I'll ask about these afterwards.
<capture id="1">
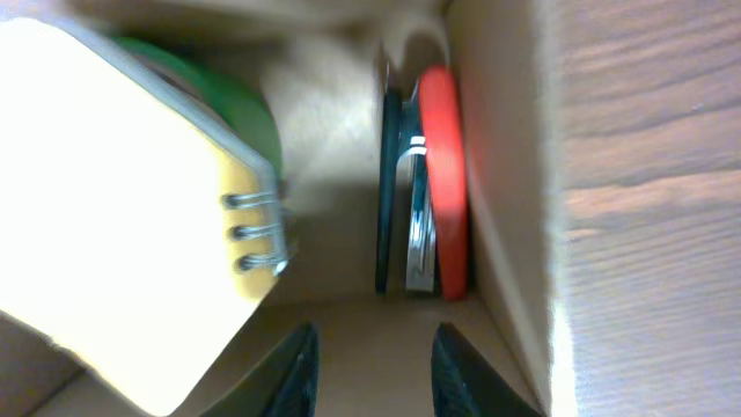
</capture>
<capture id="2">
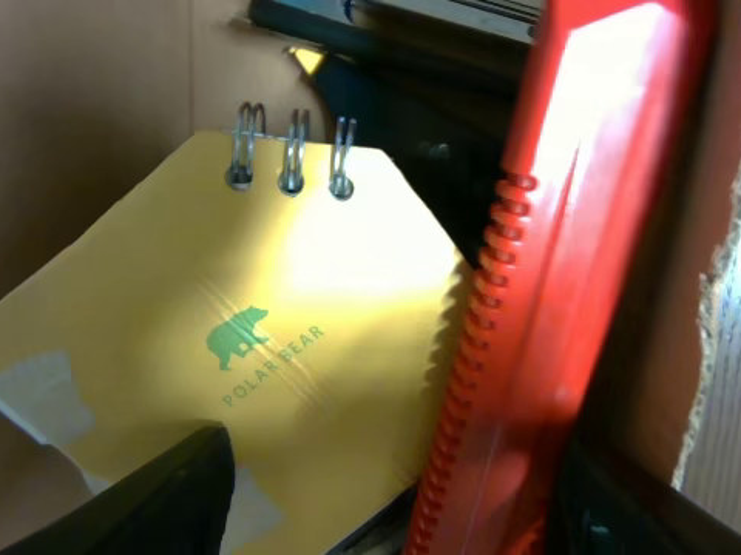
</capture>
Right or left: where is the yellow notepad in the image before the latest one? left
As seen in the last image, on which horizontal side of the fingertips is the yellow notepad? left
